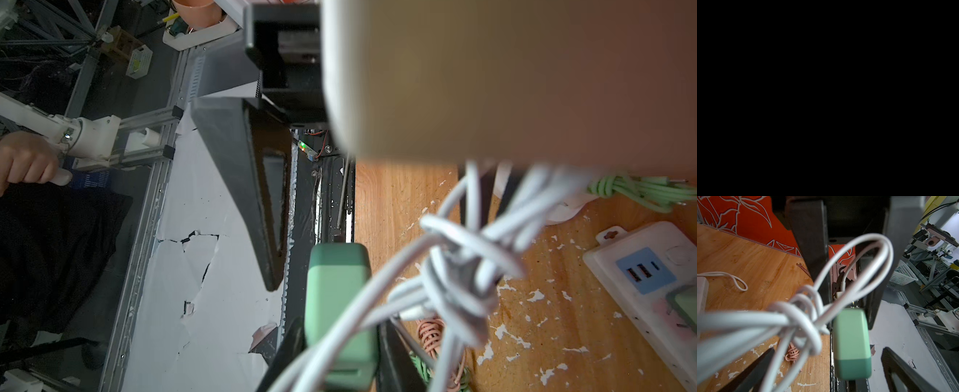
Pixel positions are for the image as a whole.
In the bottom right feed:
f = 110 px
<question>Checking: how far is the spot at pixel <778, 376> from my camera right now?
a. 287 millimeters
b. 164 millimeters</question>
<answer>a</answer>
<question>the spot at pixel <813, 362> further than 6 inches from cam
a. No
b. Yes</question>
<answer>b</answer>
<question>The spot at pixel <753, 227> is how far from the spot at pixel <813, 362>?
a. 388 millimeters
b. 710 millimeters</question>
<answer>b</answer>
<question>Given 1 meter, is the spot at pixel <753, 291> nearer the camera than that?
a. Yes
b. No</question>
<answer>a</answer>
